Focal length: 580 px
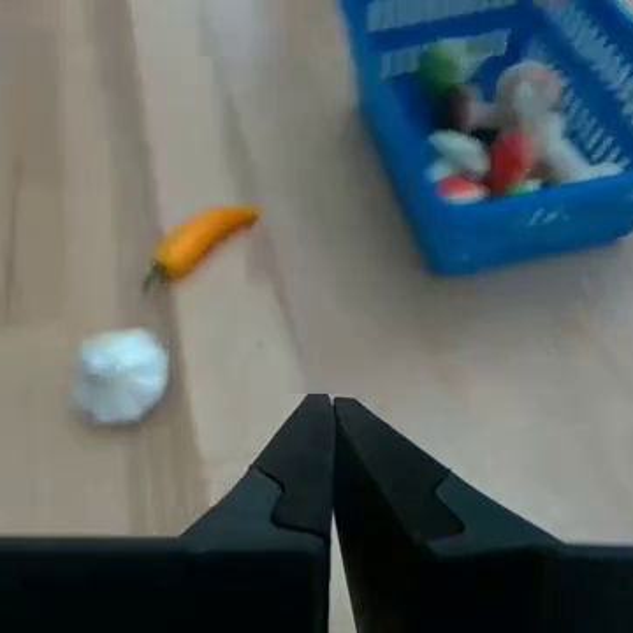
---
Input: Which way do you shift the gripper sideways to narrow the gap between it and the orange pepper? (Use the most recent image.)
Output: left
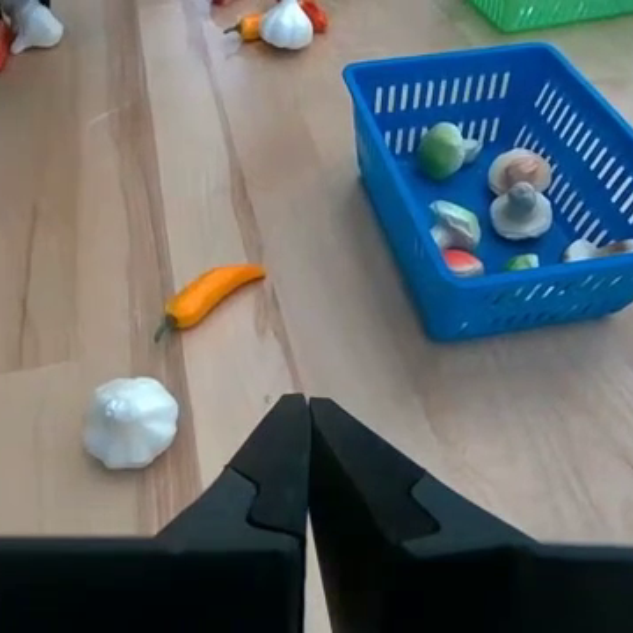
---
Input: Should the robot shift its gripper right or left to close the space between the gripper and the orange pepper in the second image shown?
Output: left
